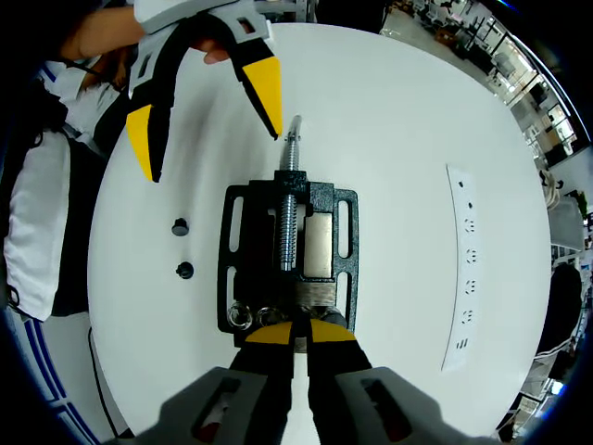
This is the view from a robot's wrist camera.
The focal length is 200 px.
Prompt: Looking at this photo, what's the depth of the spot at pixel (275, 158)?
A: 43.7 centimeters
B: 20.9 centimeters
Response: B

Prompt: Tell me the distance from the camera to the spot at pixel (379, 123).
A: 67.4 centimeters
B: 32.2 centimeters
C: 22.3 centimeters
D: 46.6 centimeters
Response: C

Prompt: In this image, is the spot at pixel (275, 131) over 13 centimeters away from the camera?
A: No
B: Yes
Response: A

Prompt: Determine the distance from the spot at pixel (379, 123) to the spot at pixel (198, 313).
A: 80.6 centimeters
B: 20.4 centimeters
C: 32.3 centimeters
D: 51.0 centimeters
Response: C

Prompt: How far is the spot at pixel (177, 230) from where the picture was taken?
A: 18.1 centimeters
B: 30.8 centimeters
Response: A

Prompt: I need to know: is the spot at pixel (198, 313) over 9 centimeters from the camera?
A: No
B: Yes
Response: B

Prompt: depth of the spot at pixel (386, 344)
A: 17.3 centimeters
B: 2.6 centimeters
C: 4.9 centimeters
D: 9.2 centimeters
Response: A

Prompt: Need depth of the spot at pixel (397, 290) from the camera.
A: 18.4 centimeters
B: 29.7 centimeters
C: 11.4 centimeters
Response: A

